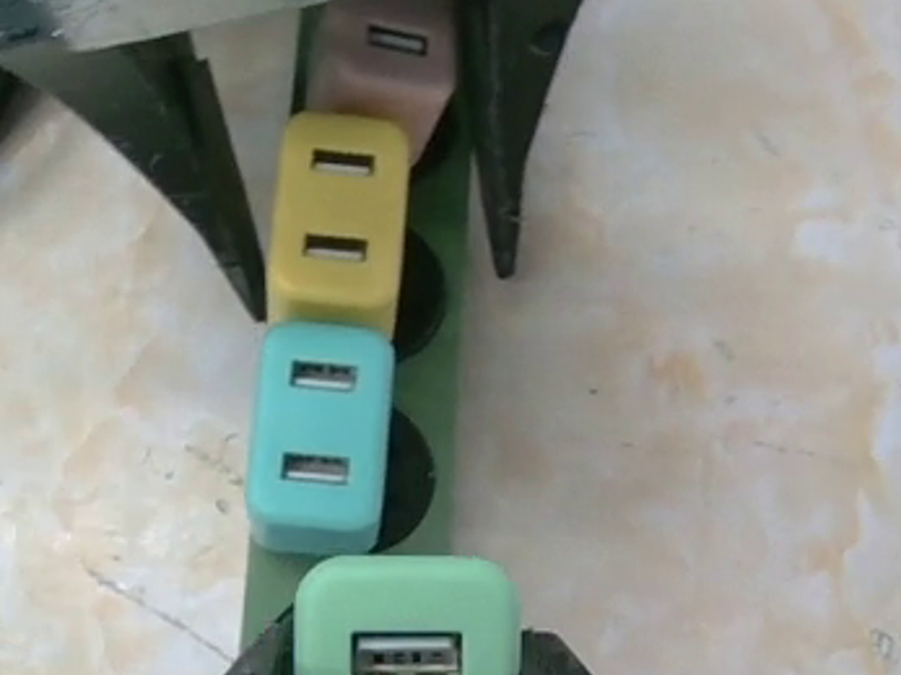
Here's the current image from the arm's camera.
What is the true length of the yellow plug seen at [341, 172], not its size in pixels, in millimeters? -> 42mm.
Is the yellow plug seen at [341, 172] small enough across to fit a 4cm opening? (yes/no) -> Yes.
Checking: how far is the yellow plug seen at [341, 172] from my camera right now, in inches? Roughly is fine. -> 9in.
